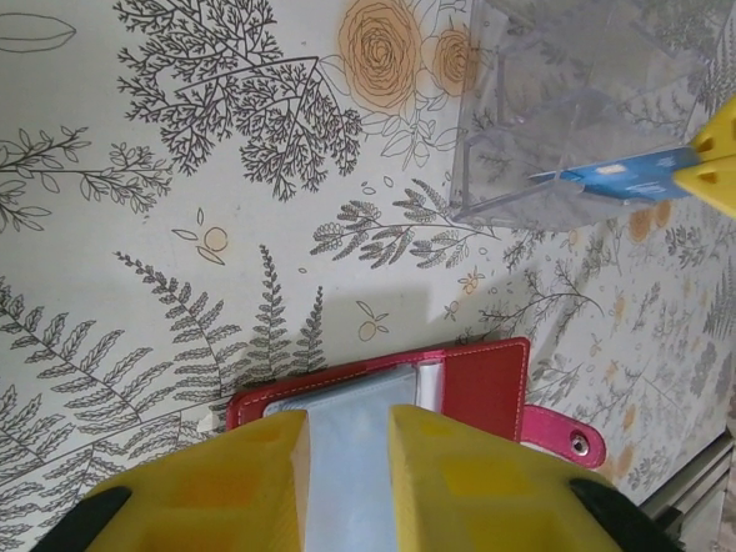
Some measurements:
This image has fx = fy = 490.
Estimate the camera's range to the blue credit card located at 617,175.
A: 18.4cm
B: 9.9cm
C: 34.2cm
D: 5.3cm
A
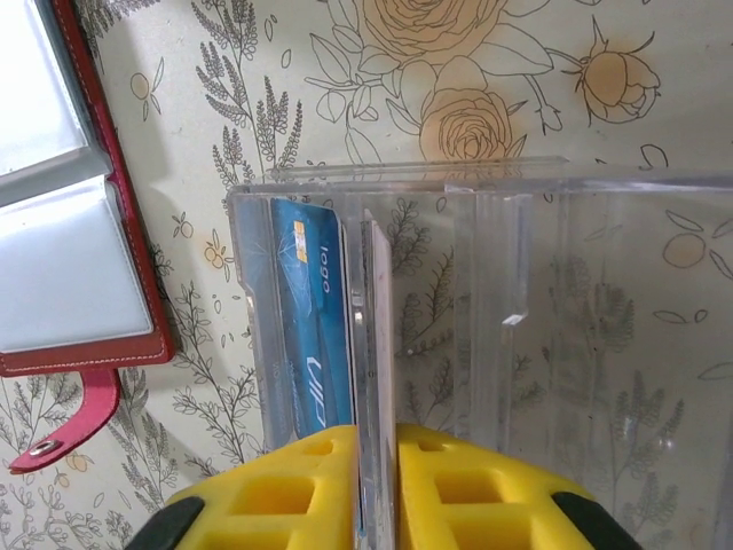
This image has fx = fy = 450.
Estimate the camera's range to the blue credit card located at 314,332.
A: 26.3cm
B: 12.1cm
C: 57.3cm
B
